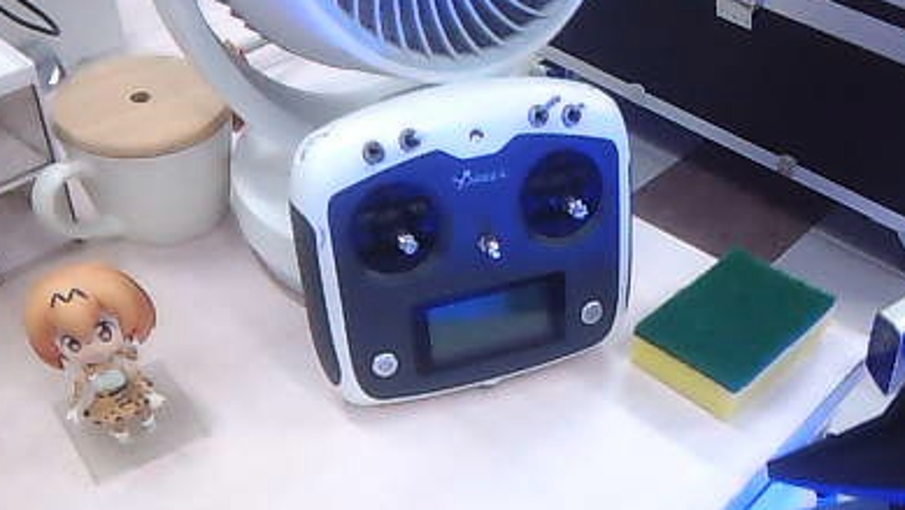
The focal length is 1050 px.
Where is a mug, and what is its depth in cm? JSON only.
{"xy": [168, 196], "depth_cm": 63.8}
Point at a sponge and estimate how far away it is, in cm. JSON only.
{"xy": [727, 334], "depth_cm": 58.4}
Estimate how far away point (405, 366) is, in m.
0.551
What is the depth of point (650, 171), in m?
2.097
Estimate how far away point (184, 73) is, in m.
0.659
